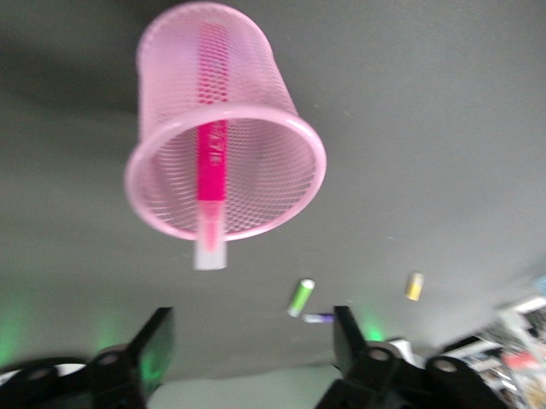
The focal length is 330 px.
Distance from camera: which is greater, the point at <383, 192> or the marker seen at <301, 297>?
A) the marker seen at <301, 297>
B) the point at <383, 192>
A

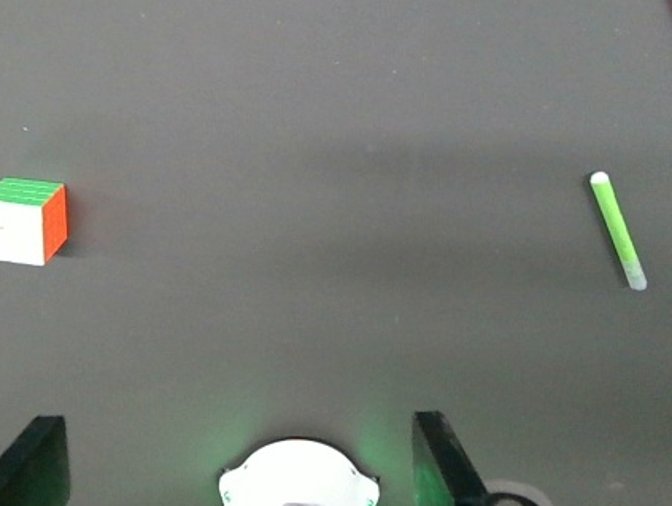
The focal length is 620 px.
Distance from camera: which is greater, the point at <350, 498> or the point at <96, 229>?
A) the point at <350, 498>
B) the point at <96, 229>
A

